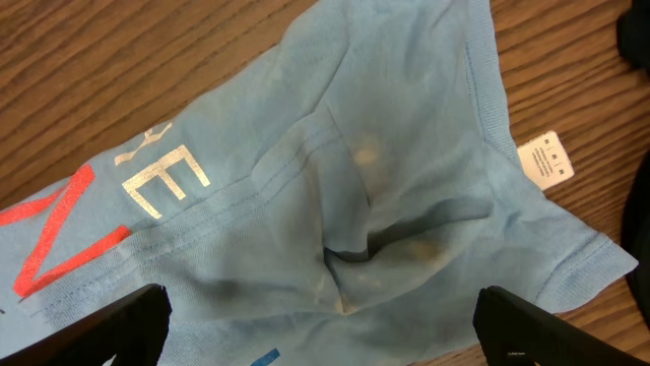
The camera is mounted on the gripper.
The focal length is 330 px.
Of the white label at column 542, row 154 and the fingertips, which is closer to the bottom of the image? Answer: The fingertips are nearer the bottom of the image than the white label at column 542, row 154.
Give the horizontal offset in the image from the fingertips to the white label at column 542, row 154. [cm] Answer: That's 11.4 centimetres to the right.
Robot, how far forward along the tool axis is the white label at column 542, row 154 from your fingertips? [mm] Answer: About 89 millimetres along the axis.
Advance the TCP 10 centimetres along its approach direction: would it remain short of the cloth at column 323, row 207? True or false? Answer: false
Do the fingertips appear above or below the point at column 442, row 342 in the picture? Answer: The fingertips appear above the point at column 442, row 342 in the picture.
